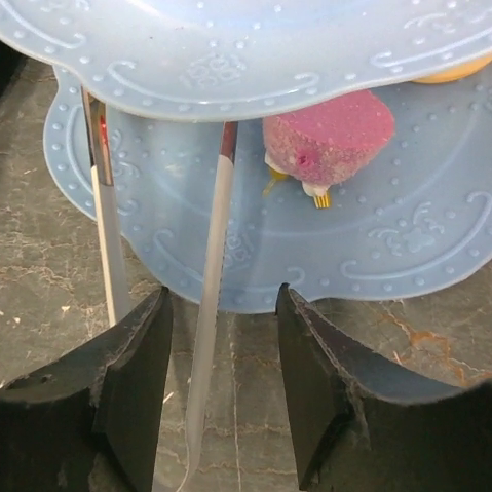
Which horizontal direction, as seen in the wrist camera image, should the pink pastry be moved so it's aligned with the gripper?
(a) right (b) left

b

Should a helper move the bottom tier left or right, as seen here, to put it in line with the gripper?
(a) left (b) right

a

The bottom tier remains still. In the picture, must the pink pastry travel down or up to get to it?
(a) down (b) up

a

